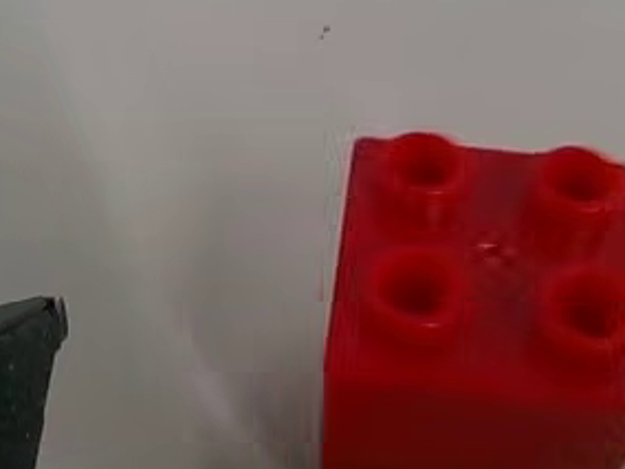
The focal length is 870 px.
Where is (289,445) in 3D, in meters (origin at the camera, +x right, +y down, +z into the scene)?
(-0.003, 0.029, 0.121)

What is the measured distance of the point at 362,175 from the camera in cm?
10.3

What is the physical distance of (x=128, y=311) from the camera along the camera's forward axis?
0.133 meters

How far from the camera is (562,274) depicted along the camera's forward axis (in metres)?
0.088

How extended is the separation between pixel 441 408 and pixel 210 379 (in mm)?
48

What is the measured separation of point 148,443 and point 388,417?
0.043 m

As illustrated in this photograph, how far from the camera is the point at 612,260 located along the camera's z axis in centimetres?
9.5

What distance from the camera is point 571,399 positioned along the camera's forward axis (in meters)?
0.083

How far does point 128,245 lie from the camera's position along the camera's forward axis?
14.1 cm

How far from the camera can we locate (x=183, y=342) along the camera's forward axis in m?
0.130

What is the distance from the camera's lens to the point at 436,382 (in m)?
0.085

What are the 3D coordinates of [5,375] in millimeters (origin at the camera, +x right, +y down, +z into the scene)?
(-29, 13, 82)

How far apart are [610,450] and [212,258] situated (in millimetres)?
71

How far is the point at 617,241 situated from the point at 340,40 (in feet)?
0.302

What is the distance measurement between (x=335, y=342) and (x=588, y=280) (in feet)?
0.087

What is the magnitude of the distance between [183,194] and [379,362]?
0.071 metres

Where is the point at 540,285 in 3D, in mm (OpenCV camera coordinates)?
(24, 5, 92)

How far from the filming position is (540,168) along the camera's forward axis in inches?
3.85
